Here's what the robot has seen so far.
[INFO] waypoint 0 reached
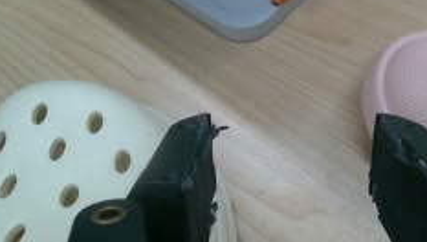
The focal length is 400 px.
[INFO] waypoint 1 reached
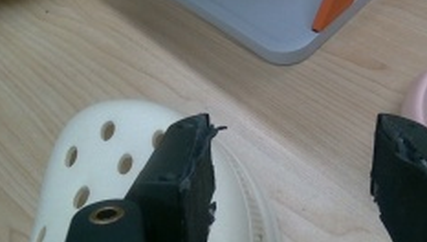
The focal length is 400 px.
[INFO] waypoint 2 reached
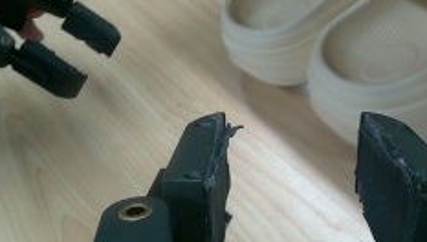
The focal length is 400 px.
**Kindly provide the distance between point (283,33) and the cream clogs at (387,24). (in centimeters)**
6.8

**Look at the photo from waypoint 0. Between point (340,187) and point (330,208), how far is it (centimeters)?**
1.2

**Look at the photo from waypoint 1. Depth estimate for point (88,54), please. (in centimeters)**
30.8

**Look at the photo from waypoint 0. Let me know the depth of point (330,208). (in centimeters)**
19.0

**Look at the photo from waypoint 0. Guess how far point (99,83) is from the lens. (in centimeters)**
26.0

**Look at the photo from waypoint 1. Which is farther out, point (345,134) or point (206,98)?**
point (206,98)

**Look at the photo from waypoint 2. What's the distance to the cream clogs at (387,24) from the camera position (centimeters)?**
24.5

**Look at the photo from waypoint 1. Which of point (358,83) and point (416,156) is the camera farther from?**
point (358,83)

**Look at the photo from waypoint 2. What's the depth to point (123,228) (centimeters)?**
6.9

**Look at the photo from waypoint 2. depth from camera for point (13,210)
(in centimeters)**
31.9

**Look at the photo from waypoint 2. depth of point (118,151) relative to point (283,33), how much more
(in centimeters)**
6.8

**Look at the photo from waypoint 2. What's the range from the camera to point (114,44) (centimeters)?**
30.8

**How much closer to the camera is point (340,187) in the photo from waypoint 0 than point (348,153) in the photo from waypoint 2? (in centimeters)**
5.9

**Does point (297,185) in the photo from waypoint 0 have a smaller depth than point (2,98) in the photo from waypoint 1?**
Yes.

